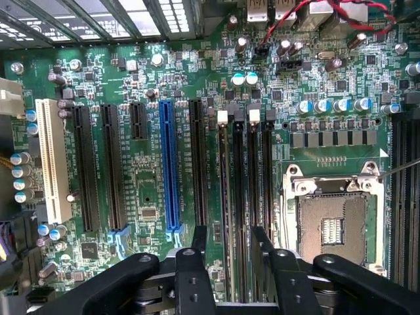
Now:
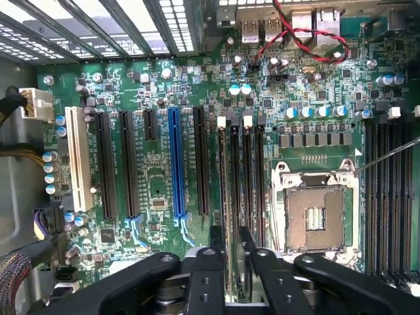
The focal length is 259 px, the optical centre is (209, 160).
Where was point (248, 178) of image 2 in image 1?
[254, 183]
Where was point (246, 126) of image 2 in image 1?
[252, 123]
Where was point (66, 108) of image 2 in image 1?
[37, 101]
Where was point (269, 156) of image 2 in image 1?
[278, 158]
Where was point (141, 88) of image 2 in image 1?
[127, 78]
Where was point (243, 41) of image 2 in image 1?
[249, 19]
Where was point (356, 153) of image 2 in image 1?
[381, 155]
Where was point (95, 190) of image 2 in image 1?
[73, 198]
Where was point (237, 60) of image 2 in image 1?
[241, 43]
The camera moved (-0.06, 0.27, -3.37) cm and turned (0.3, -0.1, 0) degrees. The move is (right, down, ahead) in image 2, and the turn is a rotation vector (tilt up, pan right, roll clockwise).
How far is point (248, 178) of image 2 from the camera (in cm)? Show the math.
Match in image 1: (254, 183)
Lens distortion: small
Without the rotation = (254, 183) rotated by (-0.3, 0.1, 0) degrees = (254, 184)
Shift in x = 254 − 248 = 6 px, too small to triangulate
Depth by eye ≈ 22.0 cm
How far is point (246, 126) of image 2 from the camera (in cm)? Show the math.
Match in image 1: (252, 123)
Lens distortion: small
Without the rotation = (252, 123) rotated by (-0.3, 0.1, 0) degrees = (252, 124)
Shift in x = 252 − 246 = 6 px, too small to triangulate
Depth by eye ≈ 20.1 cm
